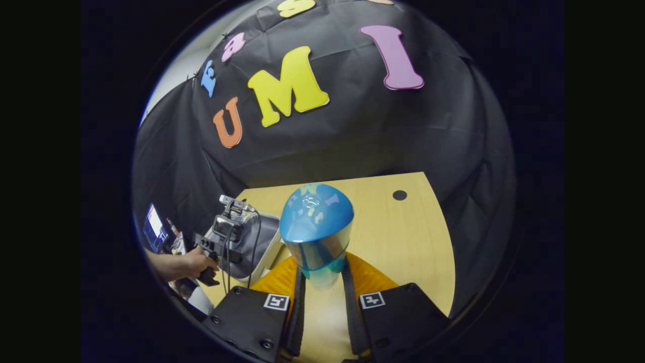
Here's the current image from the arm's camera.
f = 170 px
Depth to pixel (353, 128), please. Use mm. 612 mm
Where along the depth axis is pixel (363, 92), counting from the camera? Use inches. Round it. 20 in
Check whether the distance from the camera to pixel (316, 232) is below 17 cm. yes
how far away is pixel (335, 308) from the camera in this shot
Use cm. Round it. 32 cm
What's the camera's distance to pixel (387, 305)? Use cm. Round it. 6 cm
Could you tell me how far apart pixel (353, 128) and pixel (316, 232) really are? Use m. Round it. 0.65 m
